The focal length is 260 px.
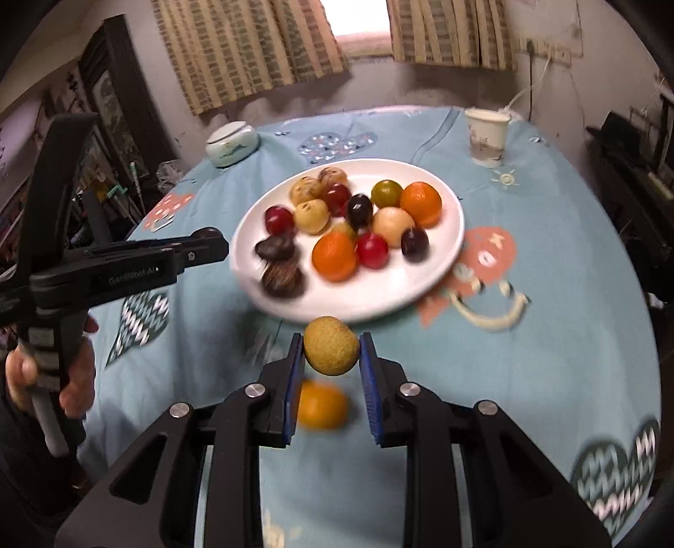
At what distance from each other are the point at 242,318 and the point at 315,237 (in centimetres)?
12.3

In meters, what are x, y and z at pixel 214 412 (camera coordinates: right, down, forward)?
(-0.037, 0.042, 0.066)

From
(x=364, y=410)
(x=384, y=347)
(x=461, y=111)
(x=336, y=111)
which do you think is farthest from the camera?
(x=336, y=111)

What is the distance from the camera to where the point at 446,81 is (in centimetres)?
75.0

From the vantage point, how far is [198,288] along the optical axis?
11.76 inches

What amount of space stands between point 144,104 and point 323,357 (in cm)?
181.2

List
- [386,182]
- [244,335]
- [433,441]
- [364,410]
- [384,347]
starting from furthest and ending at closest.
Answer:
[386,182] → [244,335] → [384,347] → [364,410] → [433,441]

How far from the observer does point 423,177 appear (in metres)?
0.294

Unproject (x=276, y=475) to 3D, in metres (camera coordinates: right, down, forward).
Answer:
(-0.043, 0.152, 0.150)

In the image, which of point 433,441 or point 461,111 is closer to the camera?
point 433,441

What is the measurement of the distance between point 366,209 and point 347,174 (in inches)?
5.31

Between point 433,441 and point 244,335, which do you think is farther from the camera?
point 244,335

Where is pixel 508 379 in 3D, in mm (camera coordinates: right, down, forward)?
(132, 79, 152)

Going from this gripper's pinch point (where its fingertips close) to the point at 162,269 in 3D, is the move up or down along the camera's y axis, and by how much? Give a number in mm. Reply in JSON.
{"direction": "up", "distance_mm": 39}

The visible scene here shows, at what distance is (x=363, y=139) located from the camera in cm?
46.3

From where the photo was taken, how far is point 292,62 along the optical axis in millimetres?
754

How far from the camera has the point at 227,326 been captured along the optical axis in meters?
0.253

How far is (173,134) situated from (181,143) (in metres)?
0.094

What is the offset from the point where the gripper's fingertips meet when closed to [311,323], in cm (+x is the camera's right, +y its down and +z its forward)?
(-1.1, -1.4, -1.0)

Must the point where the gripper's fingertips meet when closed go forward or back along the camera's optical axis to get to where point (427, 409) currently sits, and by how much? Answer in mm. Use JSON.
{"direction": "back", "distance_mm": 66}

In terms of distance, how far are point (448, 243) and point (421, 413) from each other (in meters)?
0.193

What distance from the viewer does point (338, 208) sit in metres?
0.295

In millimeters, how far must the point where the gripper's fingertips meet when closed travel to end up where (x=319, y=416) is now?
58

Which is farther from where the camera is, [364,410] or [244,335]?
[244,335]

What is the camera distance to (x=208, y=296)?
0.940 feet

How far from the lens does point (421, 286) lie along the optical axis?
19.0 centimetres

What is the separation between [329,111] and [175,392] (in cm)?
119.5
